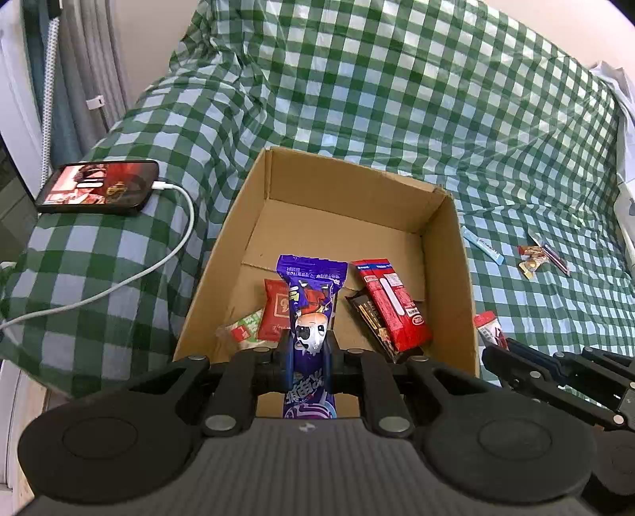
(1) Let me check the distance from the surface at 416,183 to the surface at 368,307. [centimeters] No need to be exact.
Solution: That's roughly 19 centimeters.
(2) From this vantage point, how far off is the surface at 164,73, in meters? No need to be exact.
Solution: Maybe 0.70 meters.
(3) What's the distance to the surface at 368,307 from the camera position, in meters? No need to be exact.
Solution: Around 0.36 meters.
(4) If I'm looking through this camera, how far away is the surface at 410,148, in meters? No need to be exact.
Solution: About 0.61 meters from the camera.
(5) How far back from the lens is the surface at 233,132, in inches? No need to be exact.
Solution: Around 20 inches.
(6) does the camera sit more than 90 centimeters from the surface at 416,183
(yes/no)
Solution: No
